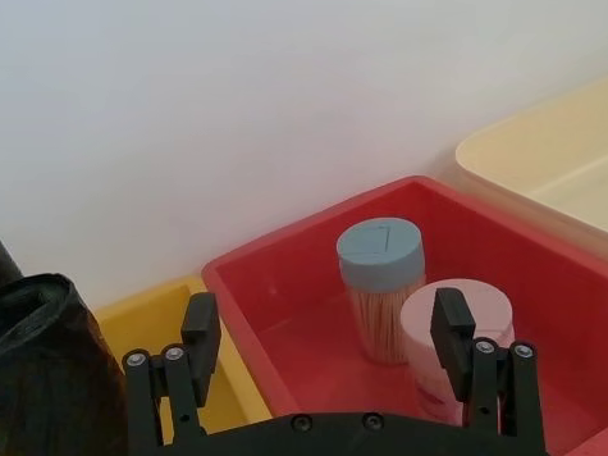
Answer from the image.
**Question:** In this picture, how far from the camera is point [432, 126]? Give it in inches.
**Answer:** 15.6 inches

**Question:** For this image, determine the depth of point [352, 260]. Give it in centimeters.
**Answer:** 28.2 centimeters

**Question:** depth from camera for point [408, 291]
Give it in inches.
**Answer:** 11.2 inches

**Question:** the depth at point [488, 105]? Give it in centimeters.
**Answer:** 41.5 centimeters

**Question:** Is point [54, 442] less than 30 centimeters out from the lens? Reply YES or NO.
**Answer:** YES

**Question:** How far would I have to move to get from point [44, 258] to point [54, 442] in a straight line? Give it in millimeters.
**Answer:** 168 millimeters

